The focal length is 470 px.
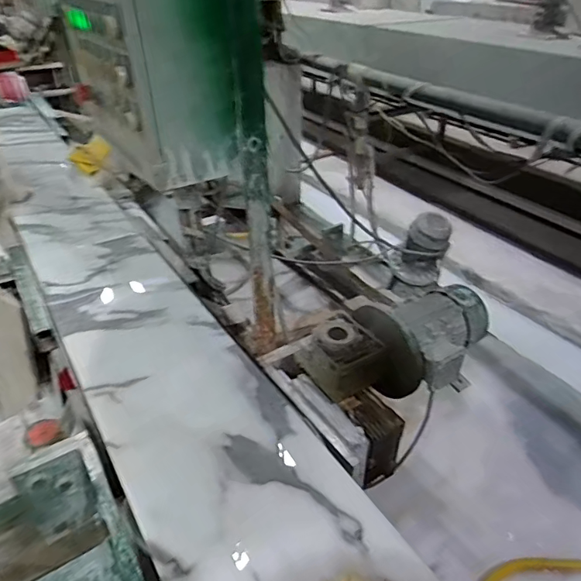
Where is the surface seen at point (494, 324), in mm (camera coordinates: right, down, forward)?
(981, 162, 2283)

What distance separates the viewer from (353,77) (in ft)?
7.516

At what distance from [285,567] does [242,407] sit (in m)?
0.300

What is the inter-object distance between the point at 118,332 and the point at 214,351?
23.2 cm

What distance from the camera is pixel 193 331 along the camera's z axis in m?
1.010

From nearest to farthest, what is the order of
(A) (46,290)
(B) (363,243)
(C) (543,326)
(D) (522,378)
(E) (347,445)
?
(E) (347,445)
(A) (46,290)
(D) (522,378)
(C) (543,326)
(B) (363,243)

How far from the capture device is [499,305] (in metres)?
2.383

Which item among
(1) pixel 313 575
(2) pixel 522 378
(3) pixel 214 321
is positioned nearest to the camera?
(1) pixel 313 575

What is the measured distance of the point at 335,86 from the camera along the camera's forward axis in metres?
2.471

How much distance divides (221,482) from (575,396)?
5.178ft

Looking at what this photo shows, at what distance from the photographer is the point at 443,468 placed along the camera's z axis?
155.8 centimetres

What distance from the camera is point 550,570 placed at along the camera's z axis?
1304 mm

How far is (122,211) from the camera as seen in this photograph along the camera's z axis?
1581 mm

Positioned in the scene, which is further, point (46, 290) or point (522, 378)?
point (522, 378)

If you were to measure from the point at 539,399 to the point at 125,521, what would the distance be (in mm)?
1624

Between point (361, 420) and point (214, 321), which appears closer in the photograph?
point (361, 420)

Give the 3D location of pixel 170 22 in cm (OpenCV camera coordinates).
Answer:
(-17.1, -38.1, 67.5)

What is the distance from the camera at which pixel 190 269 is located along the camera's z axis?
1295mm

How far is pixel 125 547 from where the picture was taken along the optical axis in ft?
2.294

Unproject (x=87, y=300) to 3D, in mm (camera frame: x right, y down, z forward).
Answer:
(-482, 23, 1125)

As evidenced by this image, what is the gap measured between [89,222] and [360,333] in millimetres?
959

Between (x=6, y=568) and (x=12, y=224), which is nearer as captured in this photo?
(x=6, y=568)

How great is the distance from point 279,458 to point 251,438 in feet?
0.236
